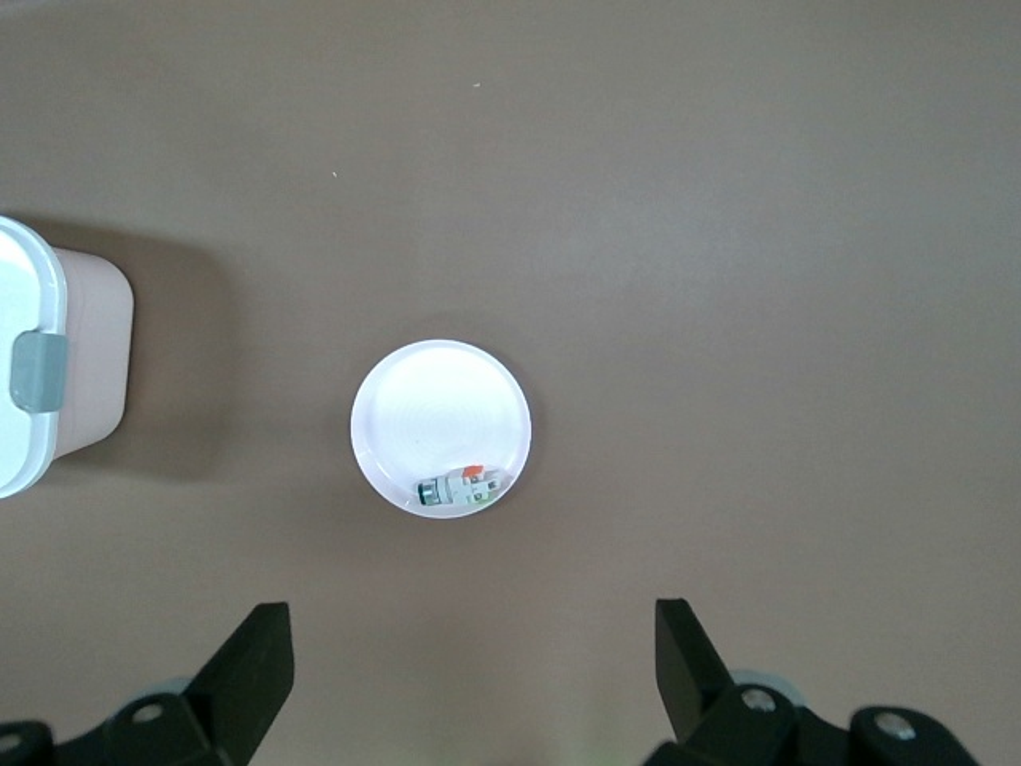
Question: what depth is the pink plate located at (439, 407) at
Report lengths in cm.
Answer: 63.7 cm

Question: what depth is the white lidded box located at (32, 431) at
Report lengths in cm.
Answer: 50.1 cm

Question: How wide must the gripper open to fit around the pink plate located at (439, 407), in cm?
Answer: 18.5 cm

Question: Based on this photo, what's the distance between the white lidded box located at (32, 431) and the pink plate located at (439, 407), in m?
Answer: 0.346 m

